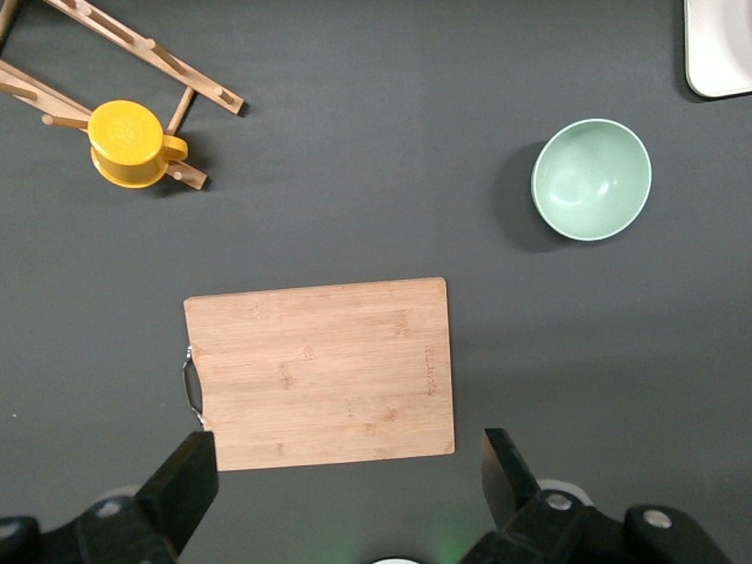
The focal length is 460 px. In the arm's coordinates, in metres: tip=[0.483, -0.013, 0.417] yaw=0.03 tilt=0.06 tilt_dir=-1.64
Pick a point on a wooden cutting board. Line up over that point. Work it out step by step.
Wooden cutting board: pixel (324, 375)
Going straight down, the gripper lands at: (373, 289)
Error right in the image ≈ -0.065 m
Error up in the image ≈ -0.111 m
Image right, in the arm's axes = (cos(yaw), sin(yaw)) = (cos(0.03), sin(0.03)) = (1.000, 0.030)
Image up, in the arm's axes = (-sin(yaw), cos(yaw)) = (-0.030, 1.000)
Move = error right × image right + error up × image up = -0.065 × (1.000, 0.030) + (-0.111) × (-0.030, 1.000) = (-0.062, -0.113) m
New position = tip + move = (0.483, -0.013) + (-0.062, -0.113) = (0.421, -0.126) m
Length of the move = √((-0.062)² + (-0.113)²) = 0.129 m
Already lined up (within 0.02 m)? 0.129 ≥ 0.02, so no
